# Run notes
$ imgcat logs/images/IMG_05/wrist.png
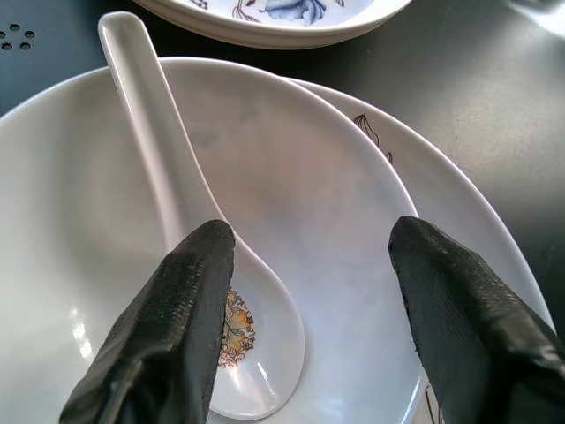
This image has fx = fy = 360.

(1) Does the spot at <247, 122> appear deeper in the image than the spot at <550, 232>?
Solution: no
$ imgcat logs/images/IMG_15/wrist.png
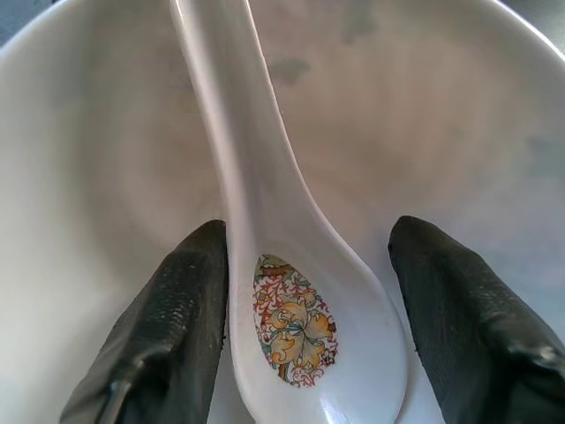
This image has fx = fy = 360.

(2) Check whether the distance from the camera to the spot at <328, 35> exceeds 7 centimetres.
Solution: yes
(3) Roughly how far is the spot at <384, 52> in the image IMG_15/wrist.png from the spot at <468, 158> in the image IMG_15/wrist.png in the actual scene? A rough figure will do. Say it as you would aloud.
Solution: four centimetres
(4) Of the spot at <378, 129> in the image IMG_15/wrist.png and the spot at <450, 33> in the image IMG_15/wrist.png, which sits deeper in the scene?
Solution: the spot at <378, 129> in the image IMG_15/wrist.png
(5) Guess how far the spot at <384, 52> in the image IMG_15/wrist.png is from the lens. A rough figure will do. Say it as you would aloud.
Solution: nine centimetres
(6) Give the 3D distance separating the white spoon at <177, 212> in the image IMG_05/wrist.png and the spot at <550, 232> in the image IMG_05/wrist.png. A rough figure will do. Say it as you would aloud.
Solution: twenty-one centimetres
